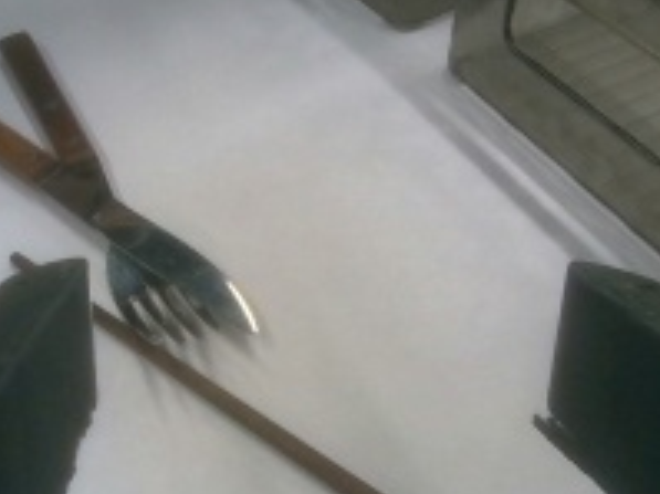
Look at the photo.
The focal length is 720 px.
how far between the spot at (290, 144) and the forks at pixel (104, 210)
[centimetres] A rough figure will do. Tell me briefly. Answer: The distance is about 8 cm.
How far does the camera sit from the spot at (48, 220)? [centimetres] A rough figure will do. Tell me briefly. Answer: It's about 25 cm away.
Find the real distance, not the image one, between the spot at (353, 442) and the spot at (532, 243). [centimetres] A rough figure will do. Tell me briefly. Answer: ~10 cm
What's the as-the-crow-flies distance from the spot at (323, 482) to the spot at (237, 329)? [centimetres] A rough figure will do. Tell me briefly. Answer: Best guess: 6 cm.
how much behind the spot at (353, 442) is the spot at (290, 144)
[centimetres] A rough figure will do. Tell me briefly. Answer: That's about 8 cm.
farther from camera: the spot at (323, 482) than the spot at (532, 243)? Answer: nope
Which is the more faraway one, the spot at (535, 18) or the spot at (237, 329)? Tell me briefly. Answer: The spot at (535, 18) is further away.
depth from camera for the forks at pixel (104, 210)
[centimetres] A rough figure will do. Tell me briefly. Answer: That's 25 cm.
